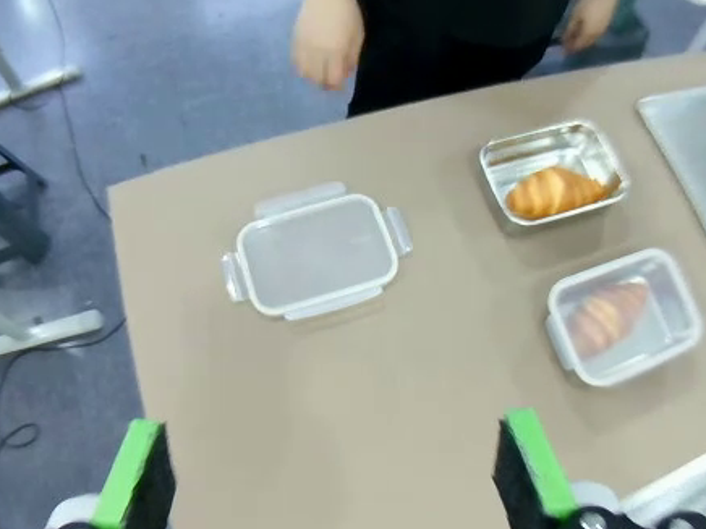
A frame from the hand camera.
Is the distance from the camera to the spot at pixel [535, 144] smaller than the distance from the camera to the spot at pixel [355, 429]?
nope
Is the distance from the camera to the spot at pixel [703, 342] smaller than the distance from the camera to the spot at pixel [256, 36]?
yep
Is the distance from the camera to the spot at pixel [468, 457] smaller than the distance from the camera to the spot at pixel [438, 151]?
yep
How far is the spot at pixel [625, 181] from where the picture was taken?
about 720mm
